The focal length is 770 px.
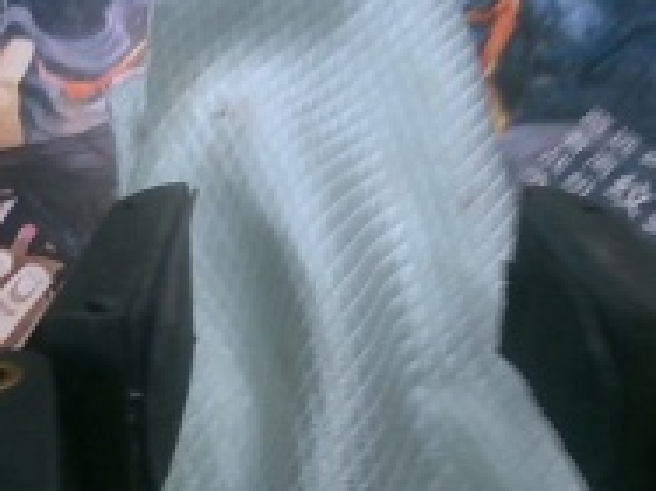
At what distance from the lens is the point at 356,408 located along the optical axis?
10.6 cm

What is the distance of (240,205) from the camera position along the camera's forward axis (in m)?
0.12

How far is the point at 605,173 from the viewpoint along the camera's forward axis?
14.9cm

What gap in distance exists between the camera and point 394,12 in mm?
152

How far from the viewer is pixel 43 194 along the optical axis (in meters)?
0.15

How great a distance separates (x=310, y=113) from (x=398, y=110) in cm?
1.7

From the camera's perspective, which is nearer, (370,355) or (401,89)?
(370,355)

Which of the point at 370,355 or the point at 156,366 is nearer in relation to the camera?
the point at 156,366

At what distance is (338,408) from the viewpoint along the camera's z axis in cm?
10.6

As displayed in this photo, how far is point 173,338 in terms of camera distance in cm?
8.2

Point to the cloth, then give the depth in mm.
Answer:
[331, 208], 125 mm

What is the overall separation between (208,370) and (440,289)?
1.48 inches

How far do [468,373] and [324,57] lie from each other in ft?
0.22

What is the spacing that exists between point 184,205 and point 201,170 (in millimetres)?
35

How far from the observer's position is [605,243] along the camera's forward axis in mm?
84

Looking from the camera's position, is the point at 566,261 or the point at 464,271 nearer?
the point at 566,261

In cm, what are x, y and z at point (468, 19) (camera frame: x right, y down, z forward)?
(3.0, -4.9, 16.3)

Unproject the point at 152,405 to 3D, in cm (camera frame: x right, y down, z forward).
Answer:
(-1.7, 1.5, 7.3)
